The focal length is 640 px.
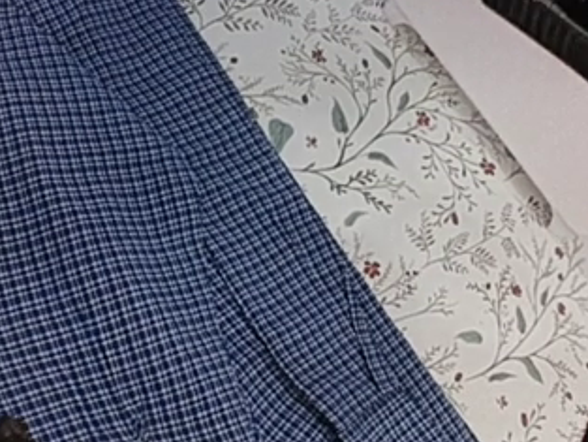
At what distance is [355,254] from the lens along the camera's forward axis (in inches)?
17.31

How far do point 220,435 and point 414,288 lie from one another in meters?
0.191

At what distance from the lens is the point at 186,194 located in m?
0.370

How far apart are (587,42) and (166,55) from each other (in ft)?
1.042

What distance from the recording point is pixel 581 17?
0.227 metres

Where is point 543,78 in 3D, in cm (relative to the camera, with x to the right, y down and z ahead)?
(20.4, -11.3, 48.4)

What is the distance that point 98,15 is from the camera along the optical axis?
0.399m

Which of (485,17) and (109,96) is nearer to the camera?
(109,96)

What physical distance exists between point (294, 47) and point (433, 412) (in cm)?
29.5

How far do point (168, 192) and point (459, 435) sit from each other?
24.2cm

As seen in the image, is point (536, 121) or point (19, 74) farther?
point (536, 121)

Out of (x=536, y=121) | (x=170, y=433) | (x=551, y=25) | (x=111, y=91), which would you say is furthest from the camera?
(x=536, y=121)

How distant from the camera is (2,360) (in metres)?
0.292

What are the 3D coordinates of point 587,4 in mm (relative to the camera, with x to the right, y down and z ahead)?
(116, -82, 223)

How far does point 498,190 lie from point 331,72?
0.182 meters

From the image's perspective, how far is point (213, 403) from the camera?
12.70 inches

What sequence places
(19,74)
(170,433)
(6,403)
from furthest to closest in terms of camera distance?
(19,74), (170,433), (6,403)

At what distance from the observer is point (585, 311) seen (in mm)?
535

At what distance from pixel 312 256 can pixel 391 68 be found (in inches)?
8.68

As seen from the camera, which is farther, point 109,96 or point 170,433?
point 109,96

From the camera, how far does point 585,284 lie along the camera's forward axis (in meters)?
0.550

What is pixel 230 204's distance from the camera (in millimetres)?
399

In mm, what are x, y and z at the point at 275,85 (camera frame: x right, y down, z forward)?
(-14, -101, 470)
